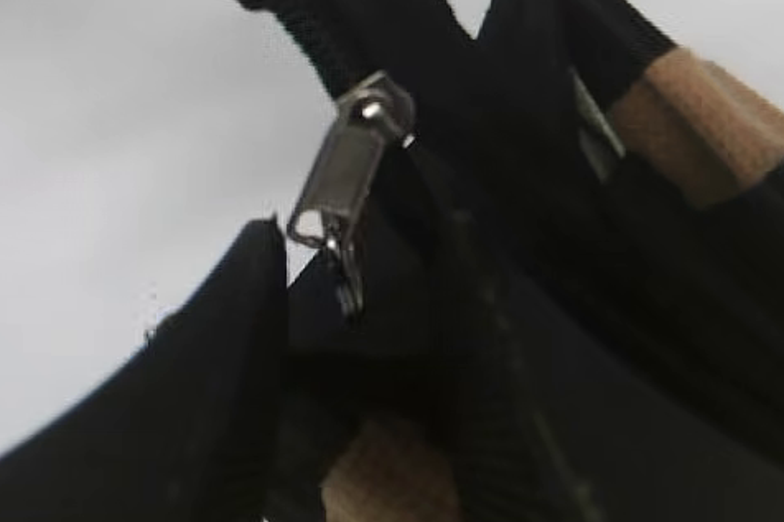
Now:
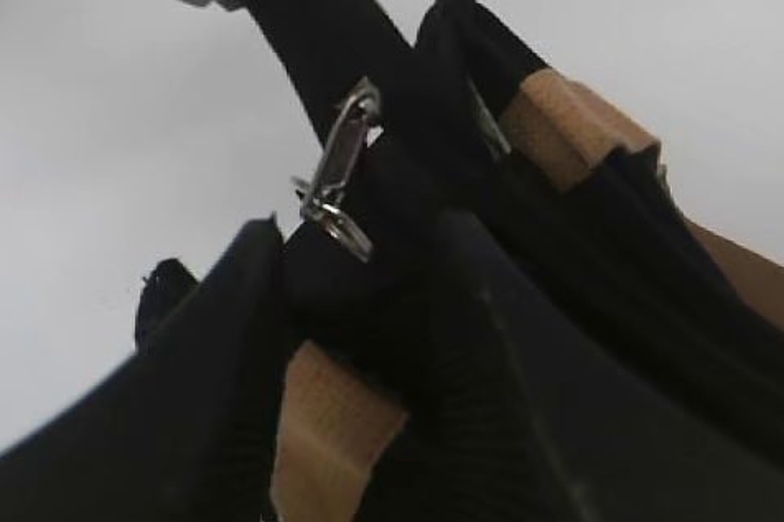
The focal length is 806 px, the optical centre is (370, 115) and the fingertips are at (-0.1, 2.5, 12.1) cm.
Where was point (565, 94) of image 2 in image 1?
[709, 87]
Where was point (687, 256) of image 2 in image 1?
out of view
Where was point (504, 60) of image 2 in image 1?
[620, 38]
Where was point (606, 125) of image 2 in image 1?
[766, 129]
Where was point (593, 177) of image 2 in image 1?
[750, 199]
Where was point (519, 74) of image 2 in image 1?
[642, 56]
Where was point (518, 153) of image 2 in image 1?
[634, 158]
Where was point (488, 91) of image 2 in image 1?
[593, 75]
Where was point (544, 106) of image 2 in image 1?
[678, 102]
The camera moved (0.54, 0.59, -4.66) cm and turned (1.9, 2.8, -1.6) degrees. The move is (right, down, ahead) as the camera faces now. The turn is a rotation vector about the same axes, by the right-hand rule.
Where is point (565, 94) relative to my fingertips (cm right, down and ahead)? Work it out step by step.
In image 1: (709, 87)
Lens distortion: small
Without the rotation = (709, 87) rotated by (-1.9, -2.8, 1.6) degrees = (664, 123)
Shift in x = 664 - 565 = 99 px
Pixels from centre = 664 - 370 = 294 px
Depth = (focal length * move right - pixels from centre * move ahead) / shift = (806 * 0.54 - 294 * (-4.66)) / 99 = (435.24 - (-1370.04)) / 99 = 1805.28 / 99 = 18.2 cm
Right of the camera = (x - centre x) * depth / focal length = (565 - 370) * 18.2 / 806 = 4.4 cm
Down from the camera = (y - centre y) * depth / focal length = (94 - 115) * 18.2 / 806 = -0.5 cm
Offset = (right, down, depth) - fingertips = (4.4, -0.5, 18.2) - (-0.1, 2.5, 12.1) = (4.5, -3.0, 6.1) cm
Is that point where the fingertips would close? no
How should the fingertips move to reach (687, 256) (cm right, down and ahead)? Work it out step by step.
In image 1: out of view, so can't triangulate
Depth by eye ~ 18.0 cm
Right of the camera = (x - centre x) * depth / focal length = (687 - 370) * 18.0 / 806 = 7.1 cm
Down from the camera = (y - centre y) * depth / focal length = (256 - 115) * 18.0 / 806 = 3.1 cm
Offset = (right, down, depth) - fingertips = (7.1, 3.1, 18.0) - (-0.1, 2.5, 12.1) = (7.2, 0.6, 5.9) cm
Is that point where the fingertips would close? no
